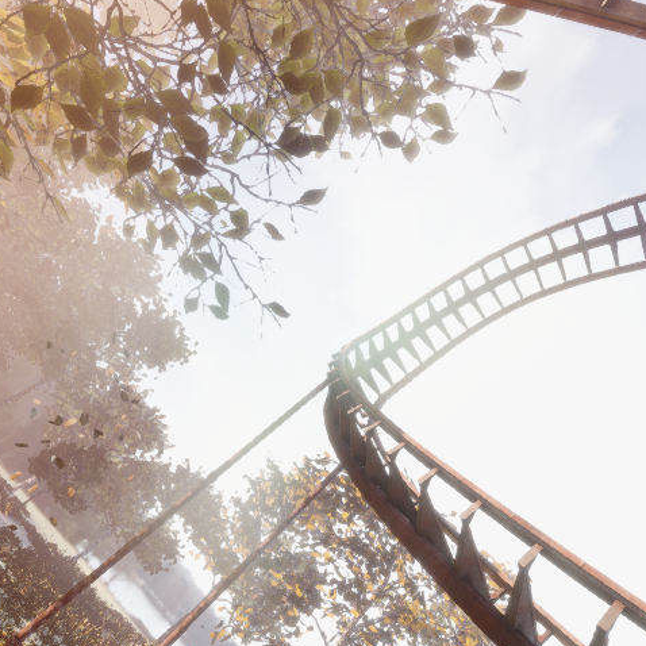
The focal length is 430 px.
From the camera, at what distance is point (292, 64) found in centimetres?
671

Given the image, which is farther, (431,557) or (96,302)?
(96,302)

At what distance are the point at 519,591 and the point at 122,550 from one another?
6.76 m

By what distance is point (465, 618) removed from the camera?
3667cm

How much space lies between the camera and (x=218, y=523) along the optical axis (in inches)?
2235

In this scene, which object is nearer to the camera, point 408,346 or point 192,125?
point 192,125

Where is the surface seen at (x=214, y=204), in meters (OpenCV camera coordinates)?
(-2.29, -2.45, 9.43)

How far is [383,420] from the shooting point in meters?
8.14

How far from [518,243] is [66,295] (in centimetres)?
6293

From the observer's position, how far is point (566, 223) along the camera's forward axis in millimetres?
15322

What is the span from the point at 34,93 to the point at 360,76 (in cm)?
438

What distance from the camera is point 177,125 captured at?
267 inches

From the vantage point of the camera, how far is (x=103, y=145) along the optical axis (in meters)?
8.28

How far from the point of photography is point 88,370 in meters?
49.7

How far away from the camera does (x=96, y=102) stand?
6.42 meters

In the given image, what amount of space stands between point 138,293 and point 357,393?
72.8m

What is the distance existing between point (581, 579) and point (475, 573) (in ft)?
5.92

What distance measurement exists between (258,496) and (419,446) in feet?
206

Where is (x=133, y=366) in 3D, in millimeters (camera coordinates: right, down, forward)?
(-25498, 6185, 58131)

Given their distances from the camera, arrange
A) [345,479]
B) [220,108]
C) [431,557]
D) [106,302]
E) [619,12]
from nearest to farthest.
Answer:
[619,12], [431,557], [220,108], [345,479], [106,302]

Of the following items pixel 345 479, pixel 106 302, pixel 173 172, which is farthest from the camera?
pixel 106 302

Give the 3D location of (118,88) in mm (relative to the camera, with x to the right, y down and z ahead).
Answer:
(-3335, -3778, 7463)

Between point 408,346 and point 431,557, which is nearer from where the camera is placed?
point 431,557
